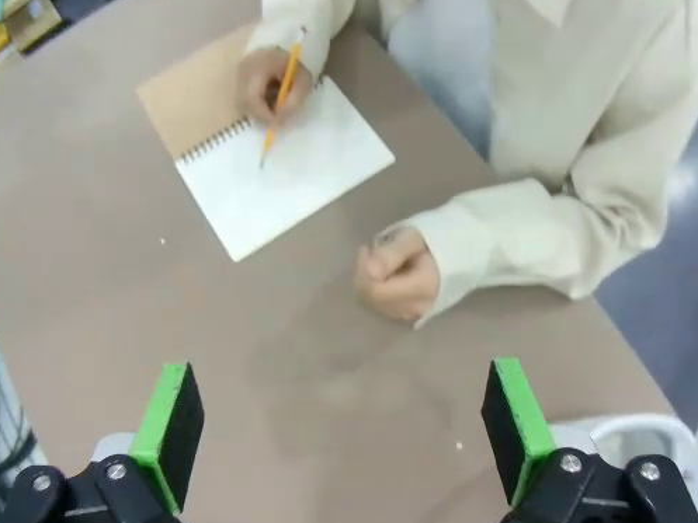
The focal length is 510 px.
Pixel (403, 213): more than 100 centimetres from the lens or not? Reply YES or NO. NO.
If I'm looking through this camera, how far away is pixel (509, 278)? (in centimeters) 46.3
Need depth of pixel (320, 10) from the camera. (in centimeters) 55.6
